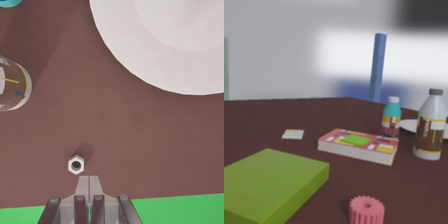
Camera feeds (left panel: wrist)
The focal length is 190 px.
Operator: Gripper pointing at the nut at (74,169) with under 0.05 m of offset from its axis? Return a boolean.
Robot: true
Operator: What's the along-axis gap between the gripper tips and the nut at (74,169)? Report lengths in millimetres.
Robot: 91
